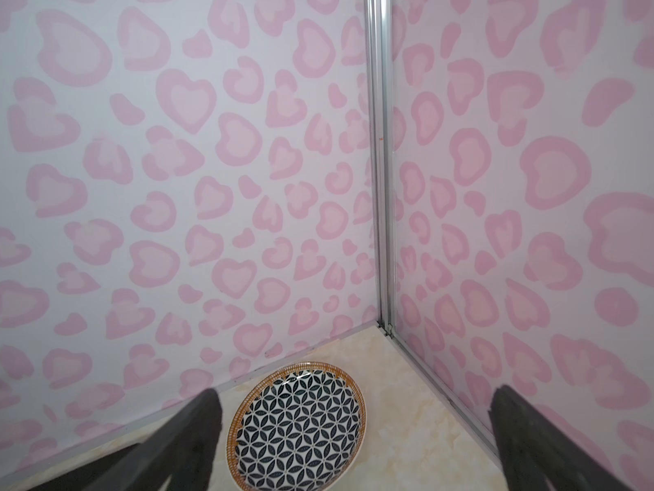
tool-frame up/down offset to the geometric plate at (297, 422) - Down 13.1 inches.
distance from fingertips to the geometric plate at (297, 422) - 15.8 inches.
